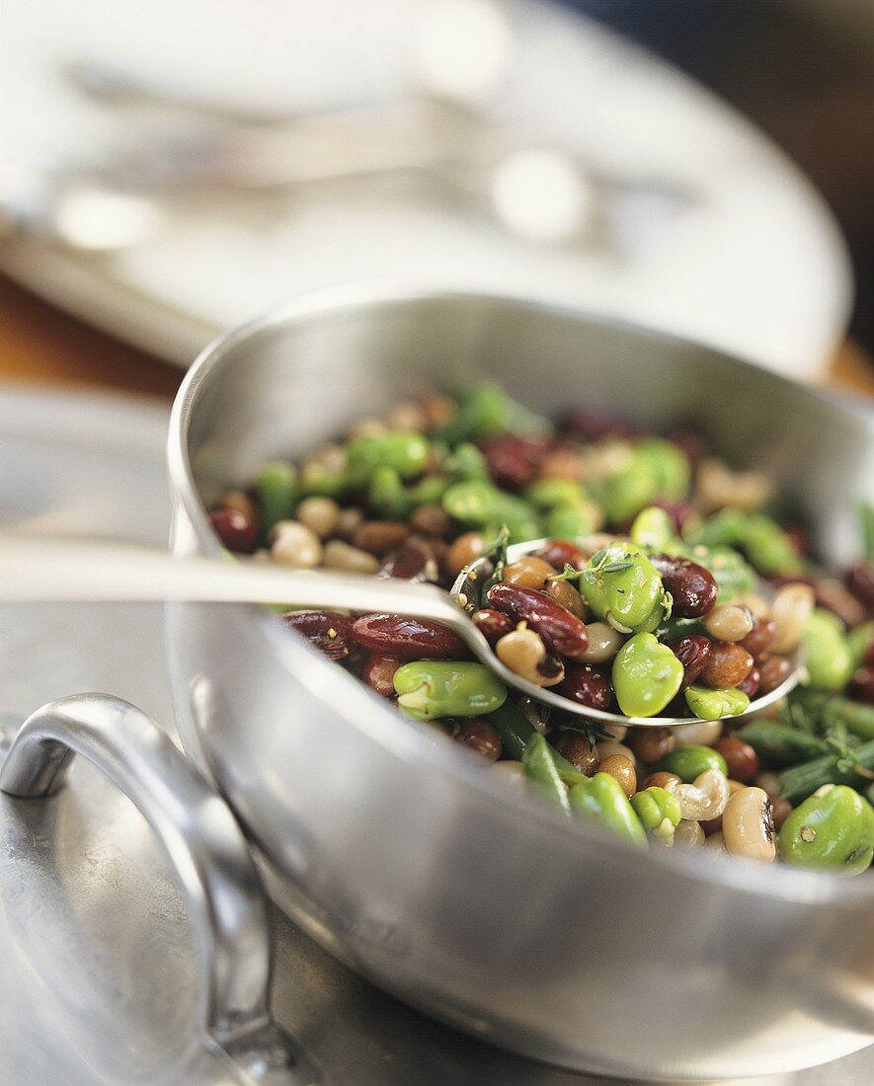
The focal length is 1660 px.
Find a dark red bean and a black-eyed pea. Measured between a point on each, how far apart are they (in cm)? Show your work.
Dark red bean: pixel (407, 638), depth ≈ 24.7 cm
Black-eyed pea: pixel (750, 825), depth ≈ 24.8 cm
Difference across the image ≈ 5.8 cm
Depth difference = 24.8 - 24.7 = 0.1 cm
Distance = √(difference across the image² + depth difference²) = √(5.8² + 0.1²) = 5.8 cm
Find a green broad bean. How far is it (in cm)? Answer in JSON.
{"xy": [447, 688], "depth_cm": 24.0}
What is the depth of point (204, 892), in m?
0.21
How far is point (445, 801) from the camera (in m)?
0.20
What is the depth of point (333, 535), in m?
0.31
